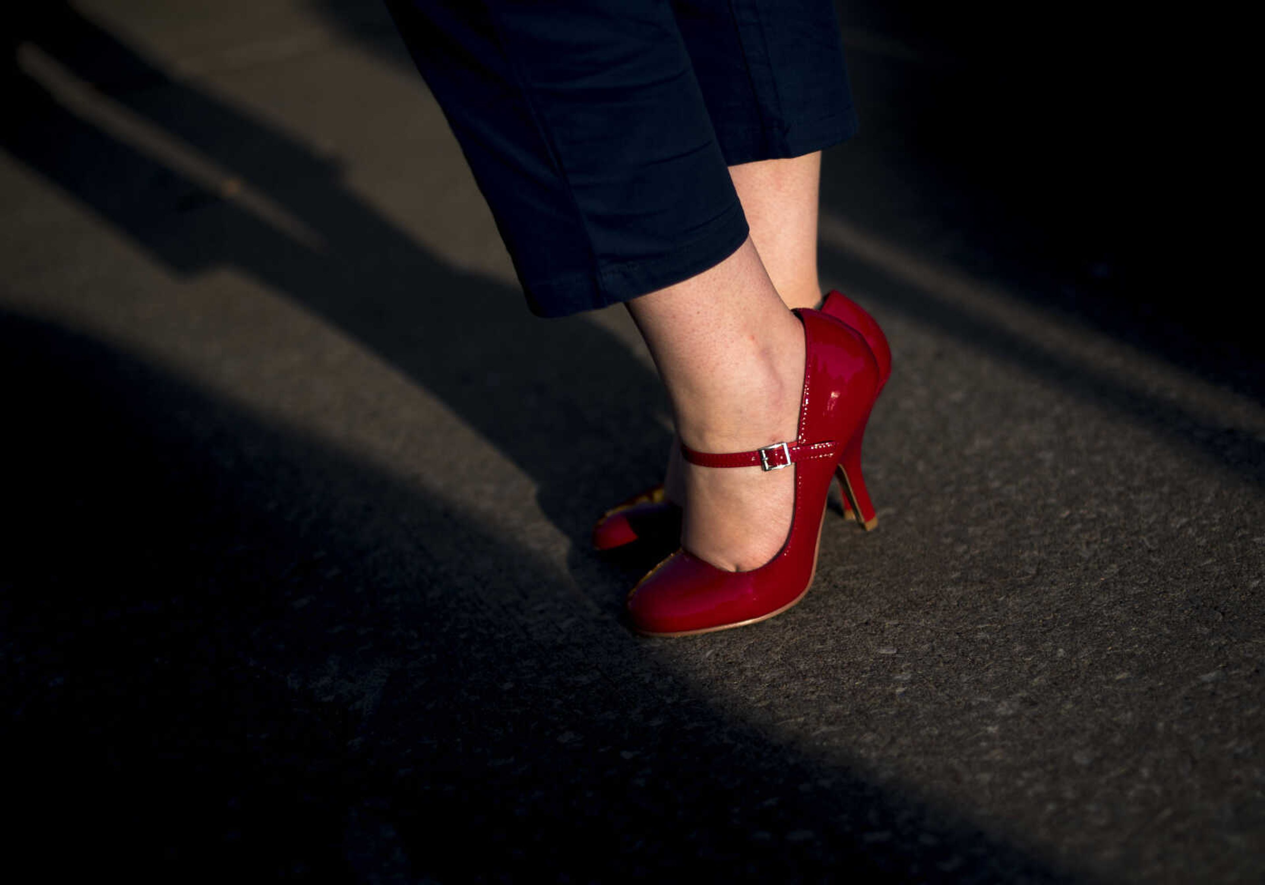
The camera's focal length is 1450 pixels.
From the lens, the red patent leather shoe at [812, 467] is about 83.9 cm away.
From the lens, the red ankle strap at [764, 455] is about 81.9 cm away.
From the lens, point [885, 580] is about 87.5 cm away.
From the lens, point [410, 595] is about 93.0 cm away.
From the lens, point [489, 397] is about 116.3 cm away.
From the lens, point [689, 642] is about 85.3 cm away.
